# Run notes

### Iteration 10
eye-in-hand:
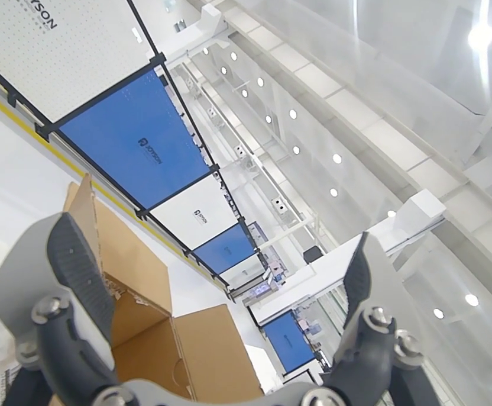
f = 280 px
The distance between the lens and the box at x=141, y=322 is 0.5 m.
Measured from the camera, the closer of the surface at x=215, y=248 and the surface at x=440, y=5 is the surface at x=215, y=248.

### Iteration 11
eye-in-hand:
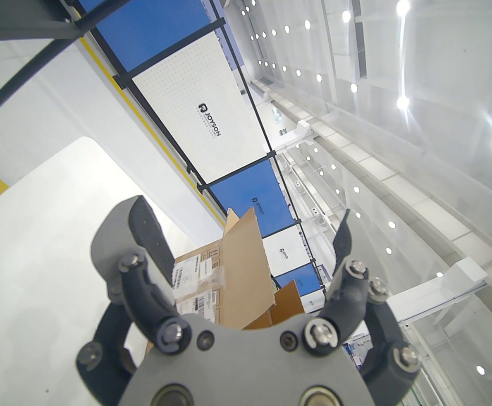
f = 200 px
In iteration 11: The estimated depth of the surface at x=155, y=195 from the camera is 1.8 m.
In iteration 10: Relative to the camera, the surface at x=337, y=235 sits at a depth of 9.9 m.

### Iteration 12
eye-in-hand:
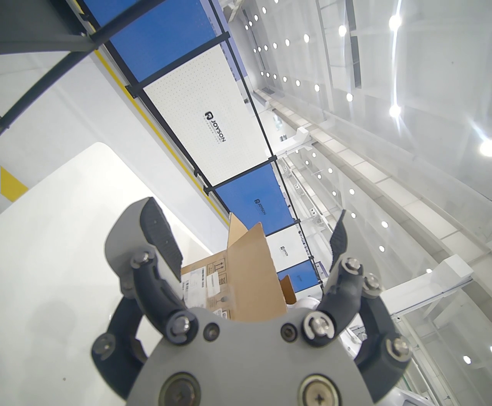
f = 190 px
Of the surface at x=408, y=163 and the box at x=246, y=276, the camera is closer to the box at x=246, y=276.
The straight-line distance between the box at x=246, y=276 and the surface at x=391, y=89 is 9.5 m.

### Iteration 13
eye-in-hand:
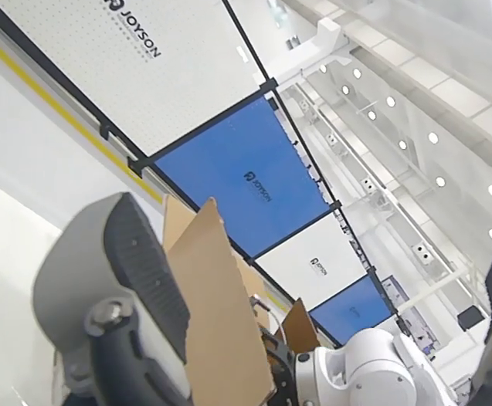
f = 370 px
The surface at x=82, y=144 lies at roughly 2.4 m from the camera.
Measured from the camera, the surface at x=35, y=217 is 0.6 m away.
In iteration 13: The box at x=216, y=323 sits 0.4 m from the camera.
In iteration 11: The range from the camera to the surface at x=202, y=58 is 1.9 m.
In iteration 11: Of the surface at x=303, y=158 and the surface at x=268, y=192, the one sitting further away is the surface at x=303, y=158.
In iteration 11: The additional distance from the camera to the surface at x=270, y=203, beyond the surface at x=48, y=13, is 1.9 m.
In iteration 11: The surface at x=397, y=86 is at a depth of 6.8 m.
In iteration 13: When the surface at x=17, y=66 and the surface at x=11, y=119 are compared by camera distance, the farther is the surface at x=17, y=66.
